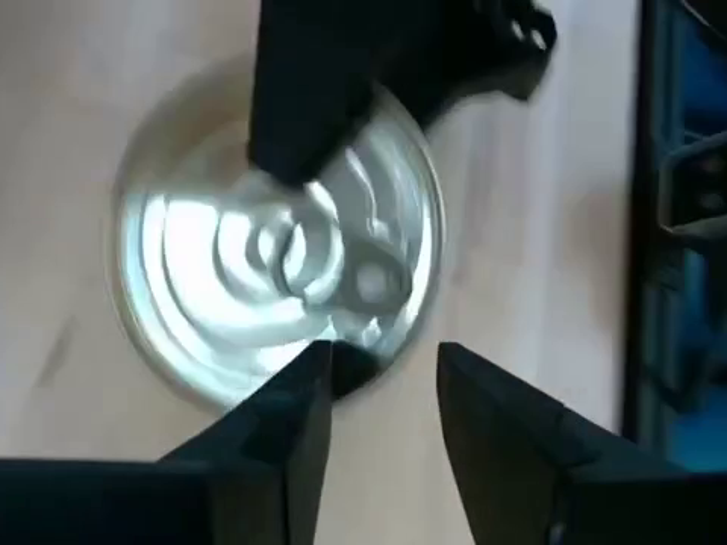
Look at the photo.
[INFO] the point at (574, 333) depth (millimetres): 228
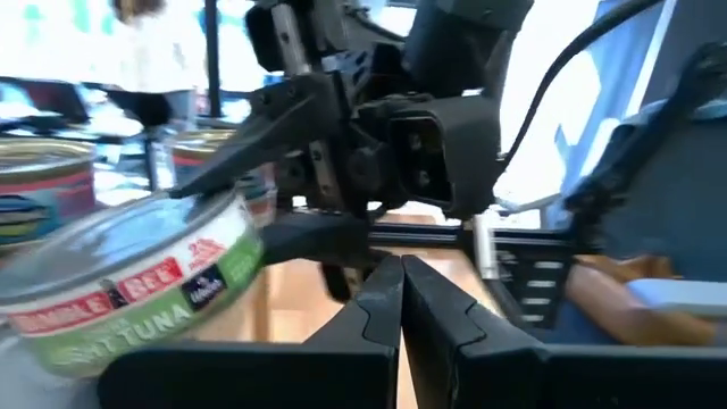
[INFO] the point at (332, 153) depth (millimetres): 185
